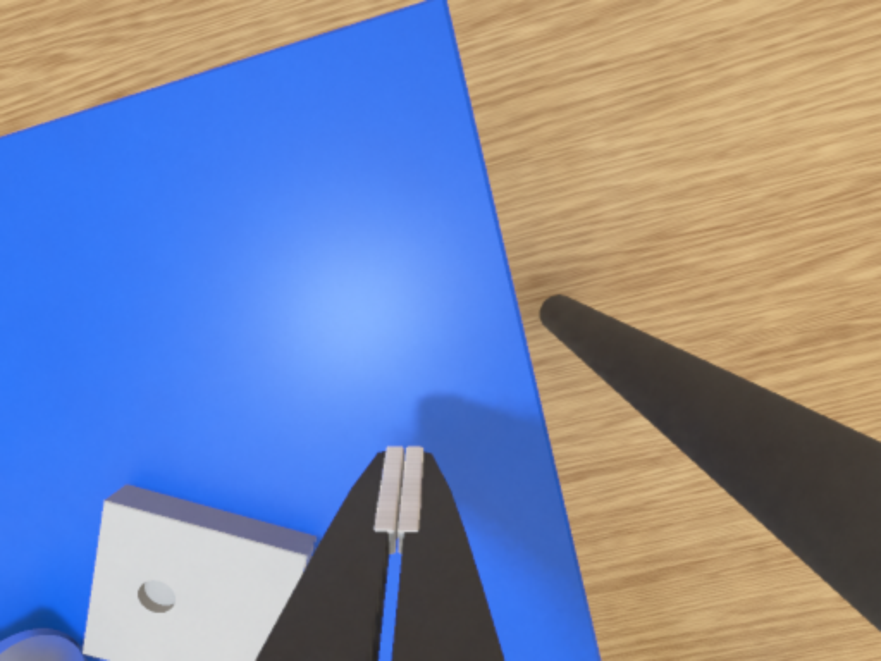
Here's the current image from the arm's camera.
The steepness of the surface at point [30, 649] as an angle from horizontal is 90 degrees.
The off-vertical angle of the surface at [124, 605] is 90 degrees.
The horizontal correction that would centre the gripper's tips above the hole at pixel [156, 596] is 5.6 inches.
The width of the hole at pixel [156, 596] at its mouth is 0.7 inches.
